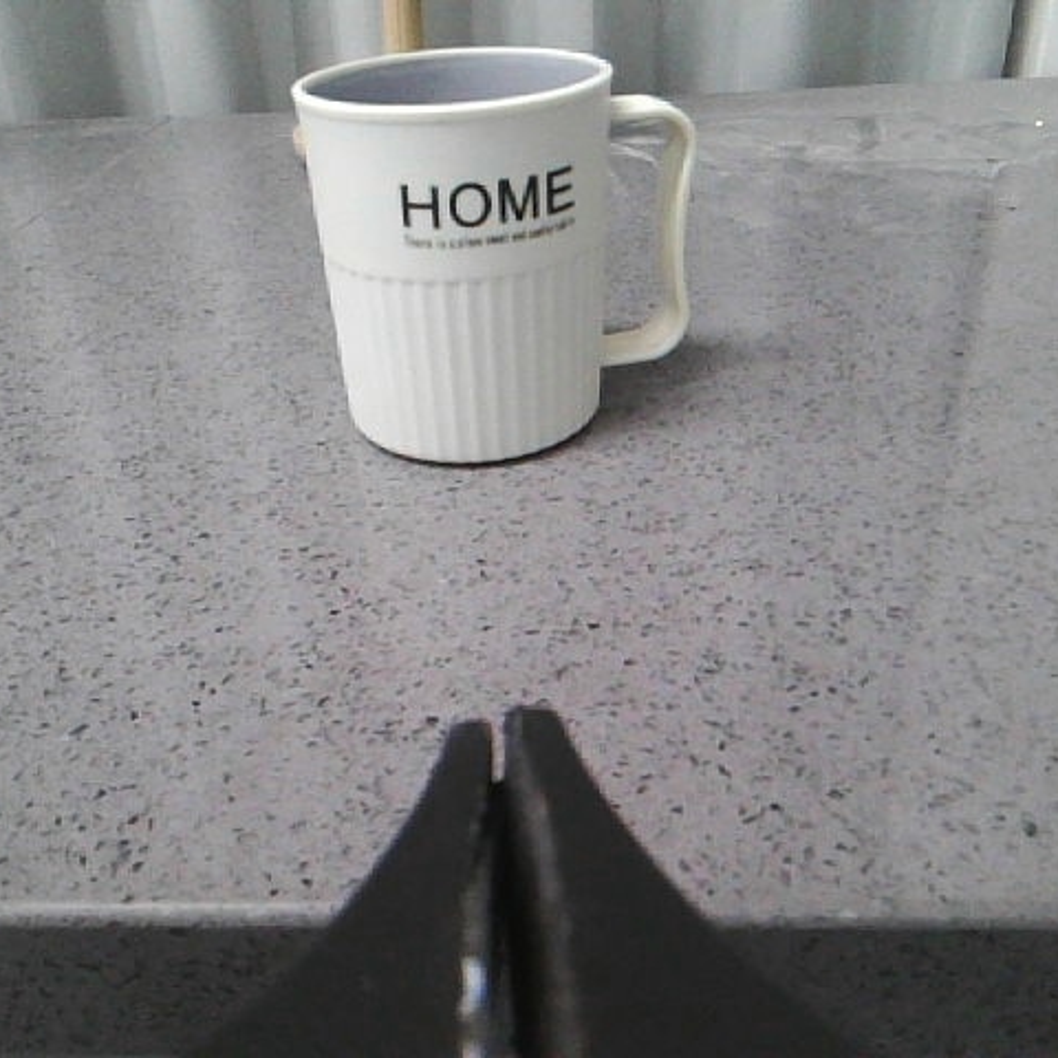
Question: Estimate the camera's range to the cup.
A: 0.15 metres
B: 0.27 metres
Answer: B

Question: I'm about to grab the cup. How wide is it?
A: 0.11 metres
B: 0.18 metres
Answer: A

